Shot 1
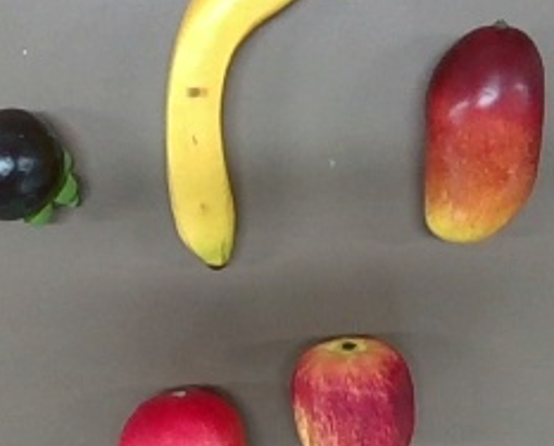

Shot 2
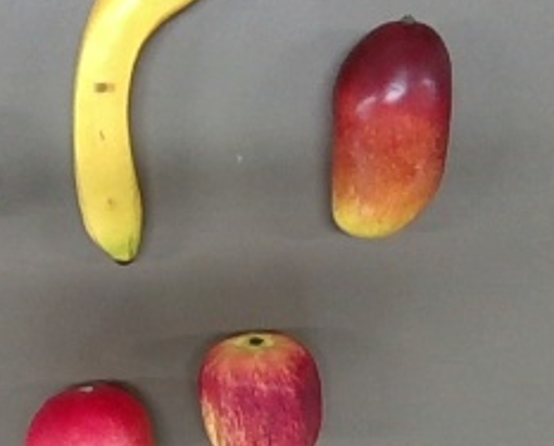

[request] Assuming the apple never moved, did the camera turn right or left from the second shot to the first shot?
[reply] left
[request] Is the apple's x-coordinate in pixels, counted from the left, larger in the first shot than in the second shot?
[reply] yes
